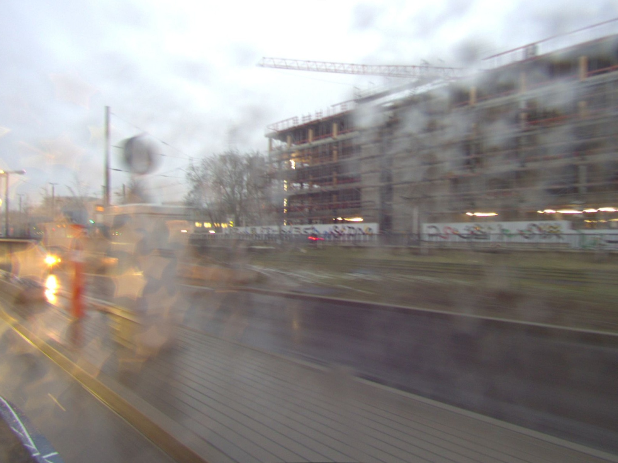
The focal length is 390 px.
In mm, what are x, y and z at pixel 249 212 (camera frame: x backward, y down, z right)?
(-40688, -1914, -6157)

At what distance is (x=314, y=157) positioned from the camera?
198 ft

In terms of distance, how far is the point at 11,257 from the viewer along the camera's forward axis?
10294 mm

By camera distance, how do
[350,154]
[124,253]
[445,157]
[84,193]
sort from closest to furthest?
[124,253] < [84,193] < [445,157] < [350,154]

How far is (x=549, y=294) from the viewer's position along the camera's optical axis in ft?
29.4

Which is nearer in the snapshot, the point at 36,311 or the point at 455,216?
the point at 36,311

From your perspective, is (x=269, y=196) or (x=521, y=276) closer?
(x=521, y=276)

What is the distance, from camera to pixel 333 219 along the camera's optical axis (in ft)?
195

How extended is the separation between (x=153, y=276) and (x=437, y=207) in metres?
38.0

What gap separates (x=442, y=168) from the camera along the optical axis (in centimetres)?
4676

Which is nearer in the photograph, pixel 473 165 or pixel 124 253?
pixel 124 253

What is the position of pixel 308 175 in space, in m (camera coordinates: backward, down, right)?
(-64.01, -9.05, -0.05)

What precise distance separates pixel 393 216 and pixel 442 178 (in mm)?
8202

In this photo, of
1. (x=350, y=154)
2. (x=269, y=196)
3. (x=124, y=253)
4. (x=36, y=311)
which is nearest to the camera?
(x=36, y=311)

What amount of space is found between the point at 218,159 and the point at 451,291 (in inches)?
397

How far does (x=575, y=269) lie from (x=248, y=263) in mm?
15185

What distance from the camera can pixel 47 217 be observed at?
36.7 m

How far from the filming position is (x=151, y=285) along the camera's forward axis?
14.7 metres

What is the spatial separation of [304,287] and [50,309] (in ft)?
20.5

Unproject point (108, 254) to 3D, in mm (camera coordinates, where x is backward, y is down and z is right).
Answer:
(-21678, 1235, -10980)

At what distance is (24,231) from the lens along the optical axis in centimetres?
5060

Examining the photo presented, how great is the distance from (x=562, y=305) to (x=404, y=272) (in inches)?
343

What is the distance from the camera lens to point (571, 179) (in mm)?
36436
